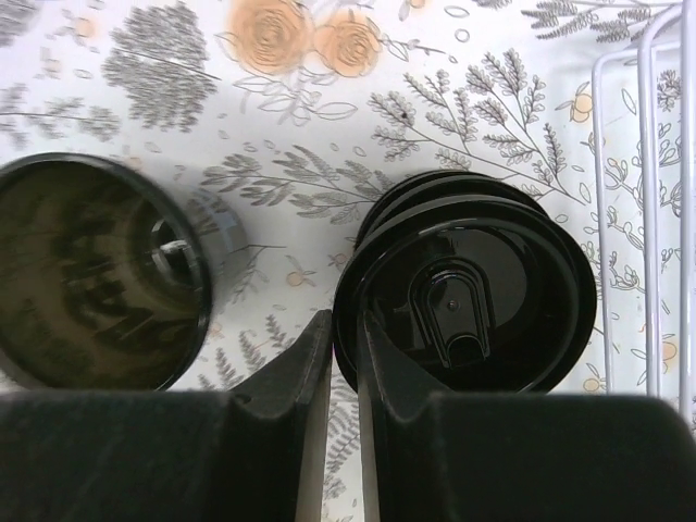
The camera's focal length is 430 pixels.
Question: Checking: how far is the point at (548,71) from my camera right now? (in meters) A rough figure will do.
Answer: Depth: 0.21 meters.

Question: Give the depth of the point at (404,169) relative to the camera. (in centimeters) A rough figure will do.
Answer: It's about 22 centimeters away.

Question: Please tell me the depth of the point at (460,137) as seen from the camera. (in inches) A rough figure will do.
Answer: It's about 9 inches away.

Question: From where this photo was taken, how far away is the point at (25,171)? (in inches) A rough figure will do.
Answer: That's 5 inches.

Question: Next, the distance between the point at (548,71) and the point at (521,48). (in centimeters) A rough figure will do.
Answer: Roughly 2 centimeters in a straight line.

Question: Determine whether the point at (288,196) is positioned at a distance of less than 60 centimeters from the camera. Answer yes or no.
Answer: yes

